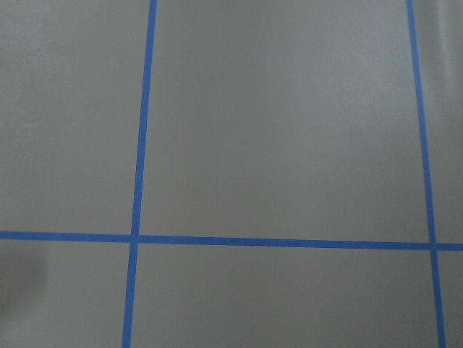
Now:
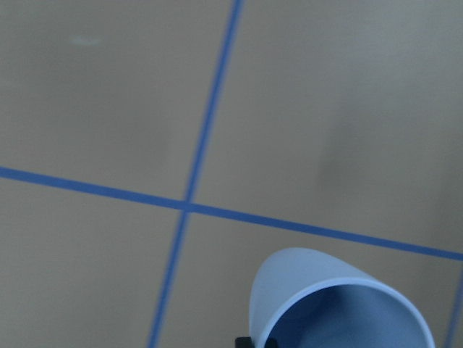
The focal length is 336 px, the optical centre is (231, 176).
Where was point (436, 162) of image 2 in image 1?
[365, 160]
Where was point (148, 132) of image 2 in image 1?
[91, 178]
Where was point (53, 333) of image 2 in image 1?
out of view
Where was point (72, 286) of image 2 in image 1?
[37, 322]
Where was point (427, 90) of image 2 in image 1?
[338, 100]
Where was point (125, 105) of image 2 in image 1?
[70, 160]
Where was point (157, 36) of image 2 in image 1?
[91, 103]
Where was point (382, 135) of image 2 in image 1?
[303, 145]
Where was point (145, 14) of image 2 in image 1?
[80, 89]
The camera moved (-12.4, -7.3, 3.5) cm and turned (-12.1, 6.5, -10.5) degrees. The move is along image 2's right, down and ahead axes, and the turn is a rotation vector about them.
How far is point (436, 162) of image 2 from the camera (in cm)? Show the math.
In image 1: (365, 160)
Lens distortion: small
Corrected for the turn = (365, 160) rotated by (12.1, -6.5, 10.5) degrees = (332, 111)
Parallax in x = 332 - 436 = -104 px
Pixels from centre = 332 - 231 = 101 px
Depth = (focal length * move right - pixels from centre * move ahead) / parallax = (336 * (-12.4) - 101 * 3.5) / (-104) = (-4166.4 - 353.5) / (-104) = -4519.9 / (-104) = 43.5 cm
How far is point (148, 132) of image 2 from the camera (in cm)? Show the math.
In image 1: (91, 178)
Lens distortion: small
Corrected for the turn = (91, 178) rotated by (12.1, -6.5, 10.5) degrees = (48, 72)
Parallax in x = 48 - 148 = -100 px
Pixels from centre = 48 - 231 = -183 px
Depth = (focal length * move right - pixels from centre * move ahead) / parallax = (336 * (-12.4) - (-183) * 3.5) / (-100) = (-4166.4 - (-640.5)) / (-100) = -3525.9 / (-100) = 35.3 cm
